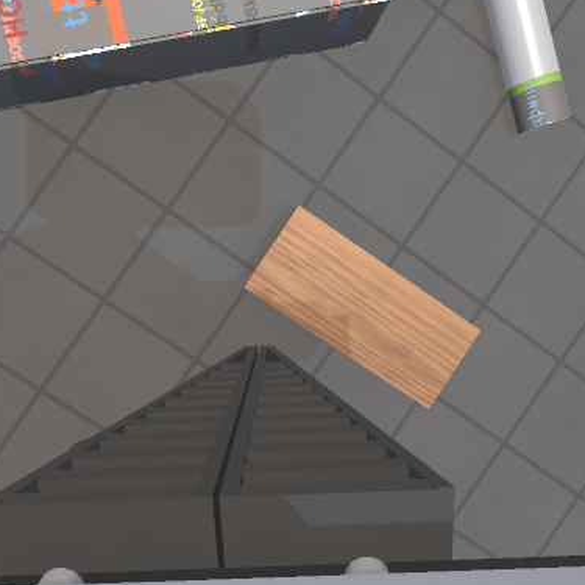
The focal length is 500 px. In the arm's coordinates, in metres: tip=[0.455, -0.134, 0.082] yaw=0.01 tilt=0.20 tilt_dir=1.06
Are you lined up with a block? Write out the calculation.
Block: at (361, 306)
Where the gripper would land: (254, 335)
Error right in the image ≈ 0.037 m
Error up in the image ≈ 0.012 m
Image right, in the arm's axes = (cos(yaw), sin(yaw)) = (cos(0.01), sin(0.01)) = (1.000, 0.010)
Image up, in the arm's axes = (-sin(yaw), cos(yaw)) = (-0.010, 1.000)
Move = error right * image right + error up * image up = 0.037 * (1.000, 0.010) + 0.012 * (-0.010, 1.000) = (0.037, 0.012) m
Goal = tip + move = (0.455, -0.134) + (0.037, 0.012) = (0.492, -0.122) m
Distance to move = sqrt(0.037^2 + 0.012^2) = 0.039 m
Lined up (within 0.02 m)? 0.039 >= 0.02, so no
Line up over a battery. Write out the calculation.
Battery: at (523, 36)
Where the gripper would land: (254, 335)
Error right in the image ≈ 0.100 m
Error up in the image ≈ 0.105 m
Image right, in the arm's axes = (cos(yaw), sin(yaw)) = (cos(0.01), sin(0.01)) = (1.000, 0.010)
Image up, in the arm's axes = (-sin(yaw), cos(yaw)) = (-0.010, 1.000)
Move = error right * image right + error up * image up = 0.100 * (1.000, 0.010) + 0.105 * (-0.010, 1.000) = (0.099, 0.106) m
Goal = tip + move = (0.455, -0.134) + (0.099, 0.106) = (0.554, -0.028) m
Distance to move = sqrt(0.099^2 + 0.106^2) = 0.145 m
Lined up before the move (within 0.02 m)? 0.145 >= 0.02, so no
